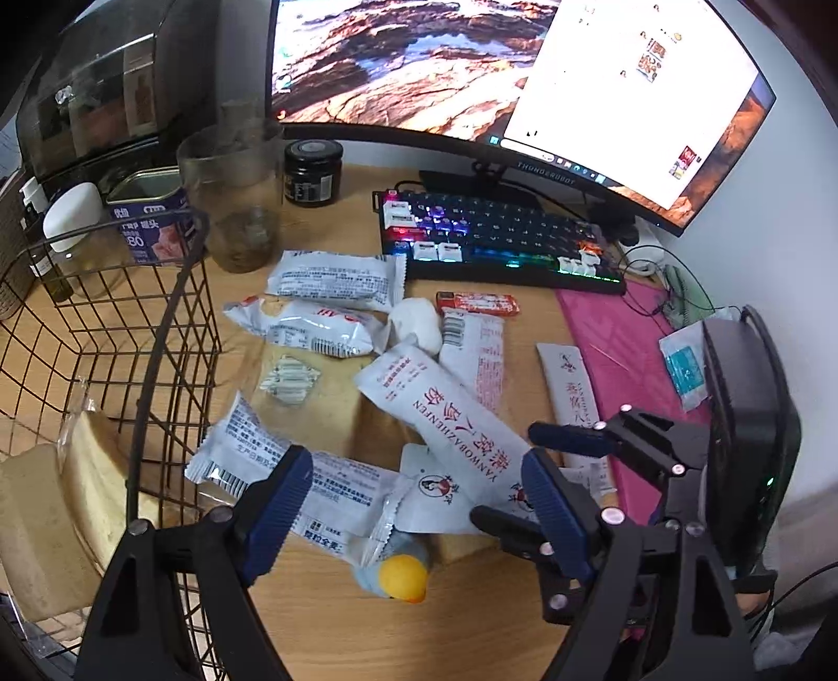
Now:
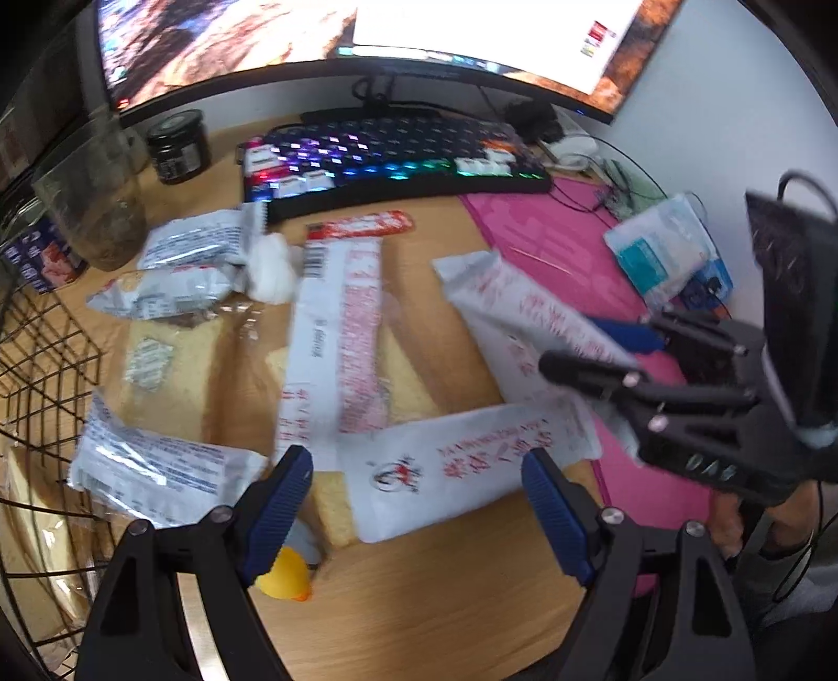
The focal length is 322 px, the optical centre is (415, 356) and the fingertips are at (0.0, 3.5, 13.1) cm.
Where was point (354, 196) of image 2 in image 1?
[475, 273]
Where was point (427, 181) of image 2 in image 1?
[533, 272]
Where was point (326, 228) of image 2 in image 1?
[456, 299]
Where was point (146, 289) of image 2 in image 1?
[289, 319]
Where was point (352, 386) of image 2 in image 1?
[483, 442]
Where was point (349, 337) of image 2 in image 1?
[481, 402]
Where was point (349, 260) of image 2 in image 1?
[481, 336]
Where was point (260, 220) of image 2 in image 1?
[402, 276]
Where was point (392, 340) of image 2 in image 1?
[507, 409]
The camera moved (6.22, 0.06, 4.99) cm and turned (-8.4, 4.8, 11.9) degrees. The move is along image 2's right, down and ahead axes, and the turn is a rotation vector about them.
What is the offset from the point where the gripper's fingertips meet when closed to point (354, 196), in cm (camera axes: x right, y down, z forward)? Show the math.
In image 1: (475, 273)
Lens distortion: too large to triangulate
Depth by eye ≈ 23.5 cm
Right of the camera ≈ -4.9 cm
Down from the camera ≈ -13.0 cm
Offset = (right, down, depth) - fingertips = (-4.9, -13.0, 23.5) - (0.0, 3.5, 13.1) = (-4.9, -16.5, 10.4) cm
If I closed now, would that point be between the fingertips? no
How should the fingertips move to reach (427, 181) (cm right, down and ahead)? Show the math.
In image 1: (533, 272)
Lens distortion: too large to triangulate
Depth by eye ≈ 25.1 cm
Right of the camera ≈ 1.1 cm
Down from the camera ≈ -15.2 cm
Offset = (right, down, depth) - fingertips = (1.1, -15.2, 25.1) - (0.0, 3.5, 13.1) = (1.1, -18.7, 12.0) cm
If I closed now, would that point be between the fingertips? no
